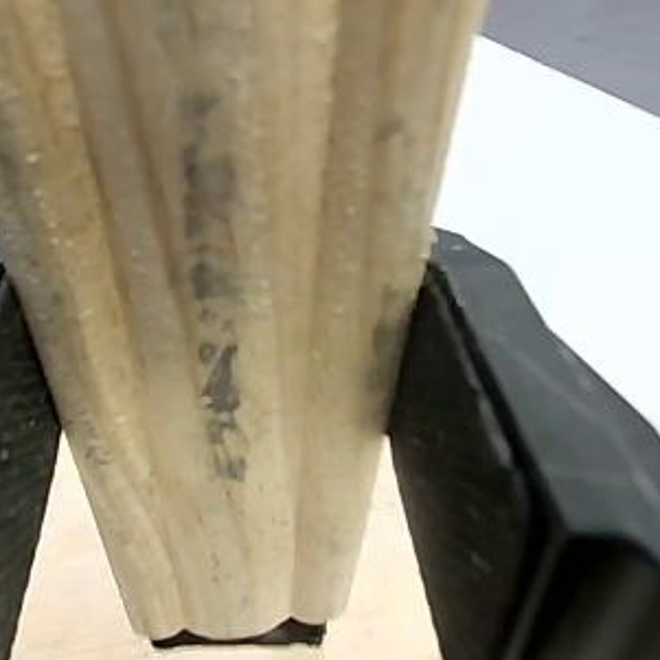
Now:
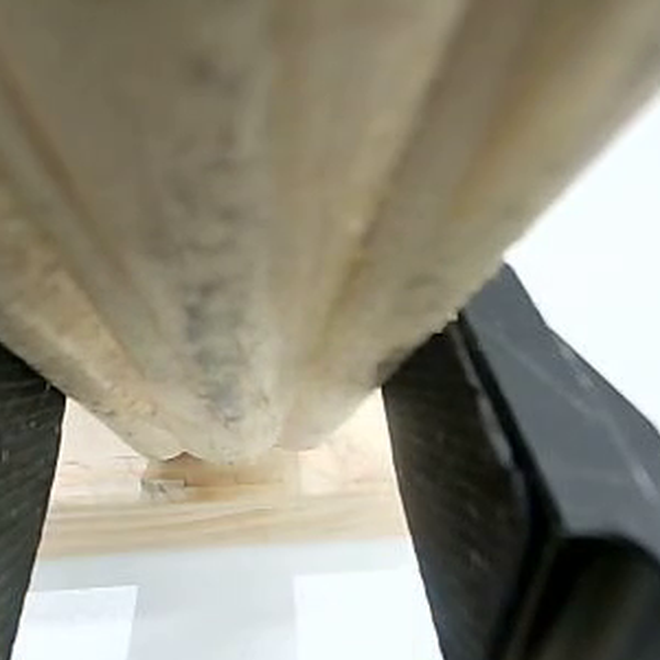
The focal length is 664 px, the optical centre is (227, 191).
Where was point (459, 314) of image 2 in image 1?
on the gripper
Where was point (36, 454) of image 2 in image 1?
on the gripper
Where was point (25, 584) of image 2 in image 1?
on the gripper
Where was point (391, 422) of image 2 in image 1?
on the gripper
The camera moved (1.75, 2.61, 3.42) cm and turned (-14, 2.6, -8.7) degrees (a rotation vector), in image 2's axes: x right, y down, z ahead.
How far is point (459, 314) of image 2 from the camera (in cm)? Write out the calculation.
Match in image 1: it moves with the camera, so can't triangulate
Depth by eye: about 6.8 cm
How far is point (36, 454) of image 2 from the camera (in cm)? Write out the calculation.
Match in image 1: it moves with the camera, so can't triangulate
Depth by eye: about 7.7 cm
